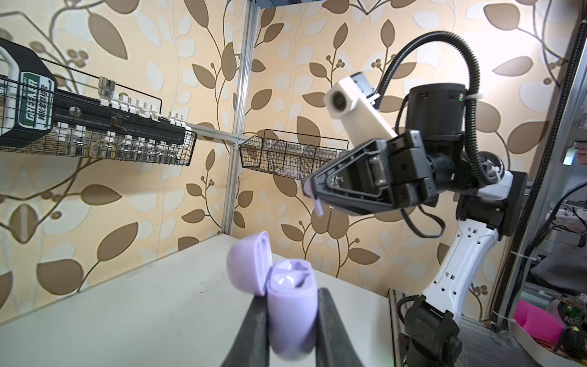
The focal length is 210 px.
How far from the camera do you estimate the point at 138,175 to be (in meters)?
0.589

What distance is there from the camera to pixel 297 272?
0.277 feet

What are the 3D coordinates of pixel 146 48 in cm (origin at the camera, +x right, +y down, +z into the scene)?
(-39.4, -34.0, 55.0)

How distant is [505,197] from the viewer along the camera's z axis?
0.371 meters

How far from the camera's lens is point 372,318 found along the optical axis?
567mm

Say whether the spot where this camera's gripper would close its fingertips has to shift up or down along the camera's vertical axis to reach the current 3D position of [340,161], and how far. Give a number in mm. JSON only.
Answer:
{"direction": "up", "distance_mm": 70}

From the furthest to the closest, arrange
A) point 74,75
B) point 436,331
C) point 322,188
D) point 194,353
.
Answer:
1. point 74,75
2. point 194,353
3. point 436,331
4. point 322,188

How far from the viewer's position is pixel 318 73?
787mm

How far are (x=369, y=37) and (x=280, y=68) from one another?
349 mm

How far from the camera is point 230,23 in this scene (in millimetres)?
797

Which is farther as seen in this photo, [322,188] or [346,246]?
[346,246]

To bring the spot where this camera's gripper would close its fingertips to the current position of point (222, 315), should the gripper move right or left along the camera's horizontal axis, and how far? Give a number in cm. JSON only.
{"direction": "left", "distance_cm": 17.0}

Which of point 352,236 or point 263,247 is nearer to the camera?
point 263,247

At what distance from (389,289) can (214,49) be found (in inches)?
40.56

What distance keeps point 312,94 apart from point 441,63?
420mm

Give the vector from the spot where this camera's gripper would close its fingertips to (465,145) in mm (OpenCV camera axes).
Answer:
(198, -91, 139)

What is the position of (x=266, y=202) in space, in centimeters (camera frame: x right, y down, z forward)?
(-11.9, 7.8, 91.2)

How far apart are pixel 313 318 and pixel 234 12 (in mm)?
1027

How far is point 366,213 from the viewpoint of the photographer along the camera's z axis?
0.702 feet

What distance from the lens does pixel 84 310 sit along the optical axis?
1.460ft

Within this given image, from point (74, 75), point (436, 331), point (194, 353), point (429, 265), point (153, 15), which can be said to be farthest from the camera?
point (429, 265)

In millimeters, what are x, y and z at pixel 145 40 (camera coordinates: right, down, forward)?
(-394, -355, 543)

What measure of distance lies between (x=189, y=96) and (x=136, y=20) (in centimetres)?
21.4

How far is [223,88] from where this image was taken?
2.717 feet

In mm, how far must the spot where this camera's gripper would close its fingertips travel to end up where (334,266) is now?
770

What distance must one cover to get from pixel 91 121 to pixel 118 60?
245mm

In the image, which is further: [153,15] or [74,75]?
[153,15]
